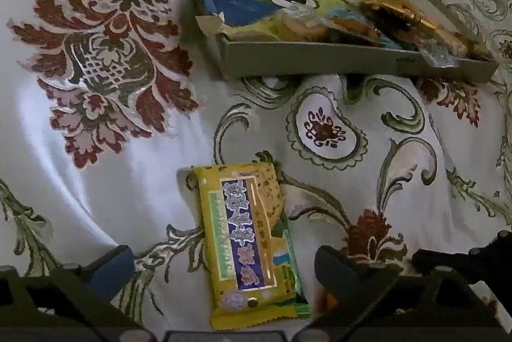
Sliding the flowery cloth at (57,111) straight sideways out of the frame, which way is the shorter trip, left or right? Answer: Left
Drag the flowery cloth at (57,111) horizontally toward the nearest side edge of the frame. Which of its sides is at the front, left or right? Answer: Left
